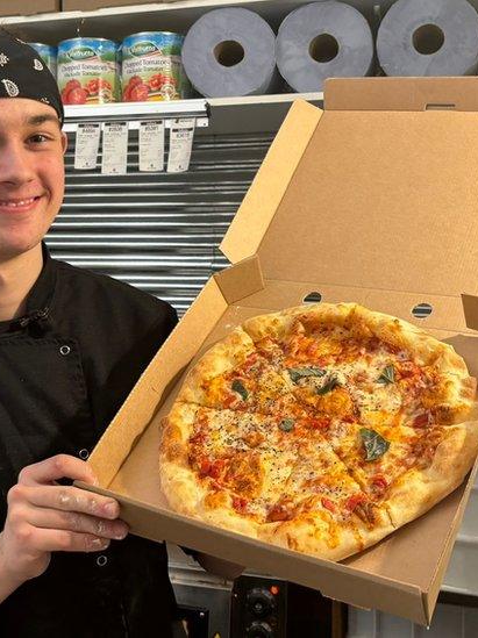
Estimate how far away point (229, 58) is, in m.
2.27
